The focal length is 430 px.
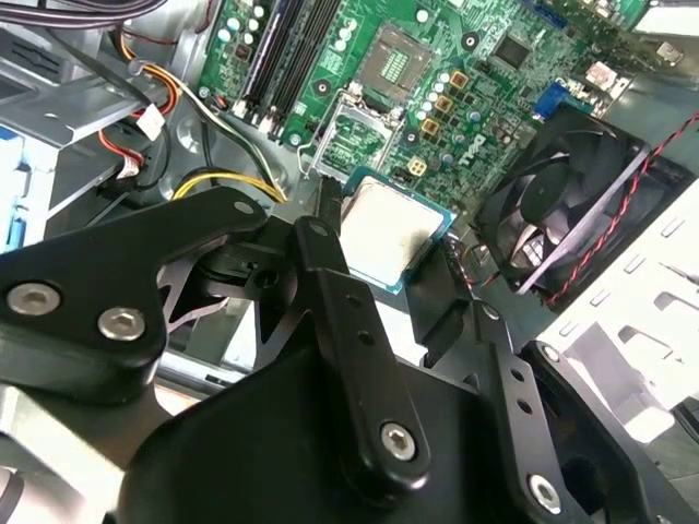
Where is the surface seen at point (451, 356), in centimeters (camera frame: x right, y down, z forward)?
(2.7, 2.6, 11.4)

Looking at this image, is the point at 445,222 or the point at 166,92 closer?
the point at 445,222

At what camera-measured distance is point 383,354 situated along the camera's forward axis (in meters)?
0.08

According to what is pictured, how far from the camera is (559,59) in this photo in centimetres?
29.8

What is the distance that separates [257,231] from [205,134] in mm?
255

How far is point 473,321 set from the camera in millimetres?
114

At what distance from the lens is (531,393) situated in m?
0.09

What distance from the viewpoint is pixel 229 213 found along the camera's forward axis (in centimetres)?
10.3

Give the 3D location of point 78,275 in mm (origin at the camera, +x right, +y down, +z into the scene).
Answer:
(-44, 3, 69)

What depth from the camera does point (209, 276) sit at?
0.10m

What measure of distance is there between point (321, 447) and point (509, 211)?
0.25 metres

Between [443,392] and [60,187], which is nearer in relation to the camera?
[443,392]

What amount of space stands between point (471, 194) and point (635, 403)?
0.19m

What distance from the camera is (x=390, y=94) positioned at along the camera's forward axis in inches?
12.10

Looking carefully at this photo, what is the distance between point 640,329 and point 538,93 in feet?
0.91

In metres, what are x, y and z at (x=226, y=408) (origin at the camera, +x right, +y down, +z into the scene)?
(-0.018, 0.022, 0.063)

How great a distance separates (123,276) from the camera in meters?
0.07

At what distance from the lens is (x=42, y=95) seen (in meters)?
0.21

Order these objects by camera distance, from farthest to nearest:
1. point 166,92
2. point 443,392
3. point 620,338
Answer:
point 620,338 → point 166,92 → point 443,392

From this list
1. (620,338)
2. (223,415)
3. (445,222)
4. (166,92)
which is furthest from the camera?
(620,338)

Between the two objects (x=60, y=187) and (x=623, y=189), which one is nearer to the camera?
(x=623, y=189)

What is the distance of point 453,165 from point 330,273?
27.1cm
